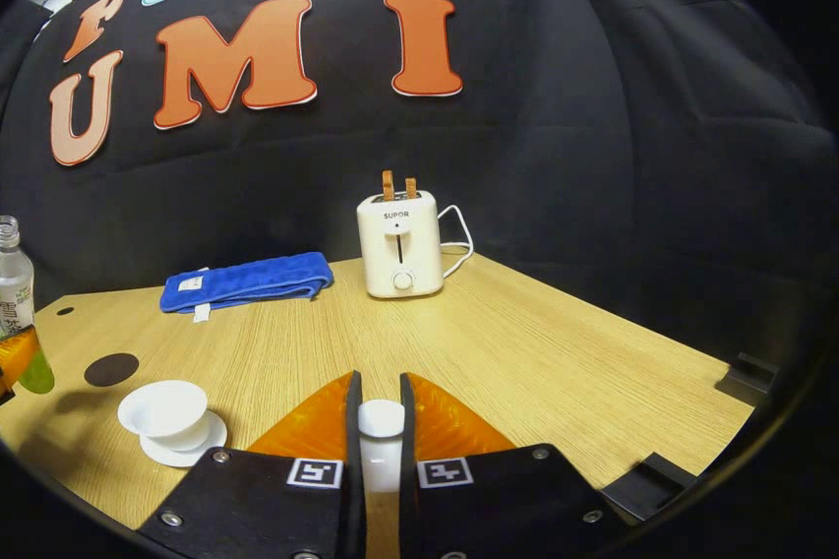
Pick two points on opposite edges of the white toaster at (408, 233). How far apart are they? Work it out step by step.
True size ≈ 12.4 cm
Opposite edges: (360, 238), (439, 231)
Size in the image = √((439 - 360)² + (238 - 231)²) = 79 px
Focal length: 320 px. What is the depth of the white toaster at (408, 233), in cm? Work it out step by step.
Distance = focal length · true size / size in the image = 320 · 12.4 / 79 = 50.2 cm
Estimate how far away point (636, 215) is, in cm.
59.7
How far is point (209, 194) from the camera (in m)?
0.65
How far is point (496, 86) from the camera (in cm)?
65.6
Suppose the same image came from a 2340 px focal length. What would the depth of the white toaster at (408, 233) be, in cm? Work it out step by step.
Distance = focal length · true size / size in the image = 2340 · 12.4 / 79 = 367.3 cm
